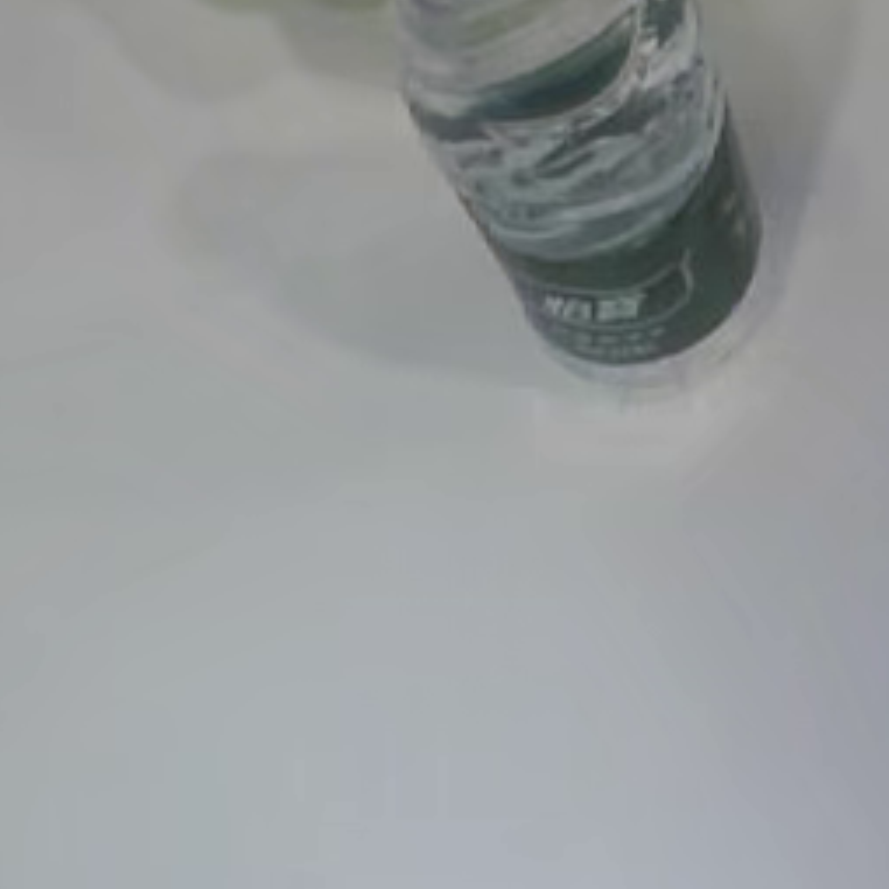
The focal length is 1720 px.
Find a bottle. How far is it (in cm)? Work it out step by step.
Pixel: (568, 103)
Edges: (433, 148), (706, 57)
Size in pixels = √((706 - 433)² + (148 - 57)²) = 288 px
Actual size ≈ 5.4 cm
Depth = focal length × actual size / size in pixels = 1720 × 5.4 / 288 = 32.2 cm
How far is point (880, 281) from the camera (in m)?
0.419
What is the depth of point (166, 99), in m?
0.484
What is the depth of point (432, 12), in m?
0.293
